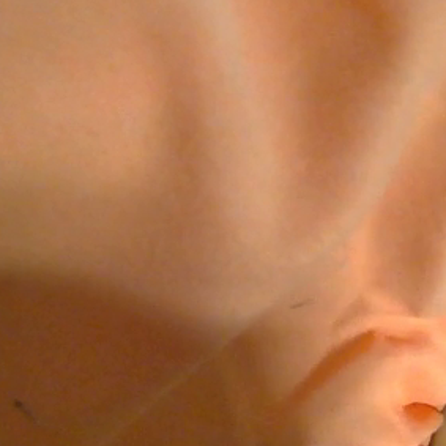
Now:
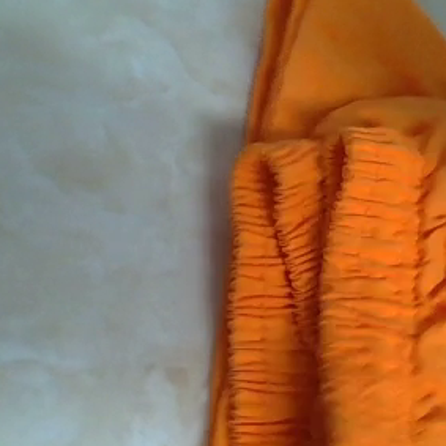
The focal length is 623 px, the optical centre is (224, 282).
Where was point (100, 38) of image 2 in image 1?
out of view
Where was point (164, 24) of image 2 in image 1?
out of view
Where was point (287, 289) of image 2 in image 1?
out of view
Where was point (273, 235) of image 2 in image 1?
out of view
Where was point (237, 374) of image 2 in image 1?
out of view
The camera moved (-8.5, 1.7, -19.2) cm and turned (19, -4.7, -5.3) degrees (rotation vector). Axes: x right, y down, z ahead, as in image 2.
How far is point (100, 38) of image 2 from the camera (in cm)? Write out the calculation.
Match in image 1: out of view, so can't triangulate
Depth by eye ≈ 21.5 cm
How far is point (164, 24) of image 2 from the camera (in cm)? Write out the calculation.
Match in image 1: out of view, so can't triangulate
Depth by eye ≈ 23.3 cm
